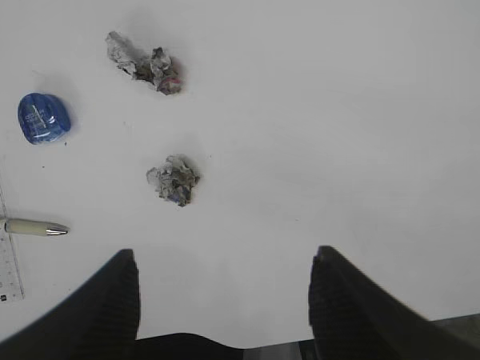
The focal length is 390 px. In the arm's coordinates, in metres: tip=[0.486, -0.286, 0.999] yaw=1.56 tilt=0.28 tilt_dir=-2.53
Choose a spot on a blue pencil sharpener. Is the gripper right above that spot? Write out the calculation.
Blue pencil sharpener: at (43, 118)
Spot straight below the gripper: (259, 157)
Error right in the picture ≈ -0.178 m
Error up in the picture ≈ 0.032 m
Picture right, in the arm's axes = (cos(yaw), sin(yaw)) = (cos(1.56), sin(1.56)) = (0.011, 1.000)
Picture up, in the arm's axes = (-sin(yaw), cos(yaw)) = (-1.000, 0.011)
Move = error right × picture right + error up × picture up = -0.178 × (0.011, 1.000) + 0.032 × (-1.000, 0.011) = (-0.034, -0.178) m
Target = tip + move = (0.486, -0.286) + (-0.034, -0.178) = (0.452, -0.464) m
Length of the move = √((-0.034)² + (-0.178)²) = 0.181 m
Lined up (within 0.02 m)? 0.181 ≥ 0.02, so no
